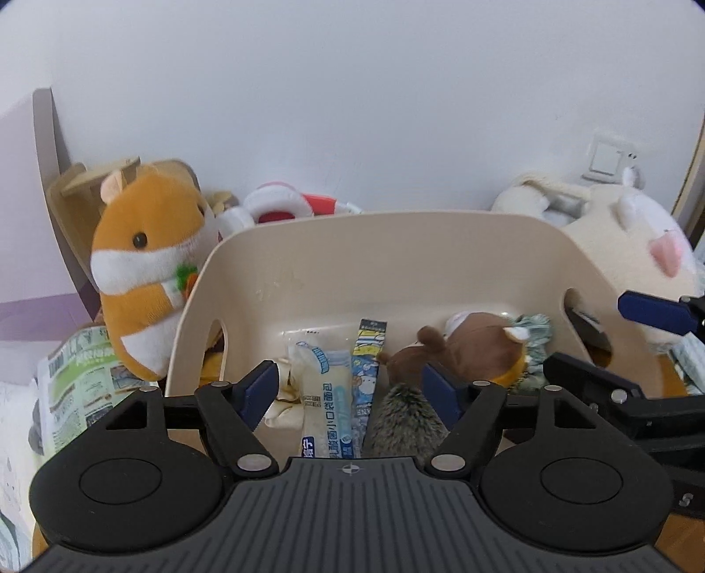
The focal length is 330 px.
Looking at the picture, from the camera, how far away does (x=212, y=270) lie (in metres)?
0.220

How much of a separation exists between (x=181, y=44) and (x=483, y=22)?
1.162 feet

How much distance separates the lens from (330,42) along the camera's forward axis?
289 millimetres

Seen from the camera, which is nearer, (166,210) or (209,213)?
(166,210)

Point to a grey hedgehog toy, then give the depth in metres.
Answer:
(407, 423), 0.207 metres

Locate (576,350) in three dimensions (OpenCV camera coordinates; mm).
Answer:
(196, 55, 234)

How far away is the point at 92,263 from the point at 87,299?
0.260 m

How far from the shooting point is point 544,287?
0.276 meters

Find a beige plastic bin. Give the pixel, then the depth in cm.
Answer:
[396,247], 27.3 cm

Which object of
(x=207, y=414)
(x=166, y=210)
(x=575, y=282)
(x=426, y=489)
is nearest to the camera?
(x=426, y=489)

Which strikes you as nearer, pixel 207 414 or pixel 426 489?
pixel 426 489

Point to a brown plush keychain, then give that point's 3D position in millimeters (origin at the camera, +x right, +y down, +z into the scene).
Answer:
(476,348), at (89, 43, 220)

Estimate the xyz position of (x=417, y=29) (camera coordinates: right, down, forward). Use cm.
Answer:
(7.5, -29.4, 28.3)

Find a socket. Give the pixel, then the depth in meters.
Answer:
(610, 158), 0.402 meters

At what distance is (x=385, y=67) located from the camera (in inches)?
12.42

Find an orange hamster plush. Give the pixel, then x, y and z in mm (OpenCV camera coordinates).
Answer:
(141,264), at (-149, -16, 198)

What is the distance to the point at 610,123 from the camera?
361 millimetres

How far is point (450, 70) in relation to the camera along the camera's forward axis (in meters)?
0.321

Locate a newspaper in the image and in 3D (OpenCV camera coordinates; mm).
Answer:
(83,388), at (-252, 94, 222)

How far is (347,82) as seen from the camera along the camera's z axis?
1.069 ft

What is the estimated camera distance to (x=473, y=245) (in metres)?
0.278

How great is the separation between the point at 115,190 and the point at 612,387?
0.336 m

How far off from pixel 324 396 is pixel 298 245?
0.120 metres
